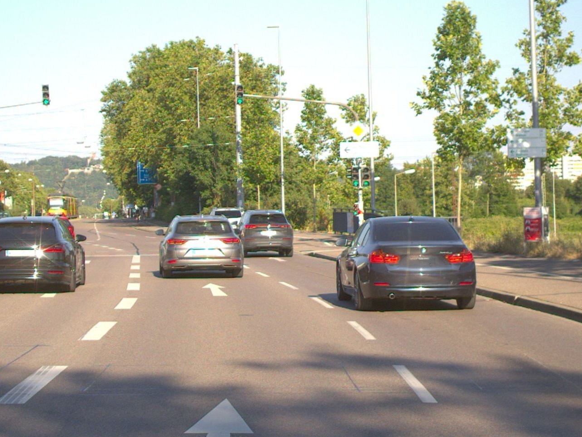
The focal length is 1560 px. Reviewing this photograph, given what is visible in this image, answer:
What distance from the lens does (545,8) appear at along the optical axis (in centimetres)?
4038

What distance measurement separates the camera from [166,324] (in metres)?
20.7

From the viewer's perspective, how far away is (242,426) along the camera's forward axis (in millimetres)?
11043

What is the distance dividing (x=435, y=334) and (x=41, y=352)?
4945mm

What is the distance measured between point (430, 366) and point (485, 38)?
42.2 metres

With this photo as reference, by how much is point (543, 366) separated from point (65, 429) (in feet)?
19.0

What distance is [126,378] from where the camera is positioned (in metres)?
14.3

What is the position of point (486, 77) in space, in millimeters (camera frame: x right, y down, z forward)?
(6938, -4939, 55343)

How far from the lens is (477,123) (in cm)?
5518

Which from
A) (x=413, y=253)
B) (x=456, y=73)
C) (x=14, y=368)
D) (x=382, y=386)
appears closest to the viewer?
(x=382, y=386)

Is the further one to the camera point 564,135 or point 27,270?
point 564,135

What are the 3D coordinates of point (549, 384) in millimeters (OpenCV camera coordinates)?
(2277, 1447, 13777)

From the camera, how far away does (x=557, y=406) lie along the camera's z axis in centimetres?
1219

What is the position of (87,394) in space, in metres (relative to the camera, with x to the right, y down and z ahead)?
(-1.70, 1.46, 13.01)

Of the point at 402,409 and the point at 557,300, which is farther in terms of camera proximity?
the point at 557,300

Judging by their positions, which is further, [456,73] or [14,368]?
[456,73]

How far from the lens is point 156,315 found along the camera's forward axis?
22.6m

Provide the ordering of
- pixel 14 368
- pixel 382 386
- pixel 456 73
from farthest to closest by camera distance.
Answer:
pixel 456 73 > pixel 14 368 > pixel 382 386

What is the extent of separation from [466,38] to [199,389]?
43781mm

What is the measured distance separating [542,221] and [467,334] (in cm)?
2193

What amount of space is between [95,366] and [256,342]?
10.4 ft

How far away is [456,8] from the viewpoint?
5610 centimetres

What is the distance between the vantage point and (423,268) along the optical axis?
22.2 m
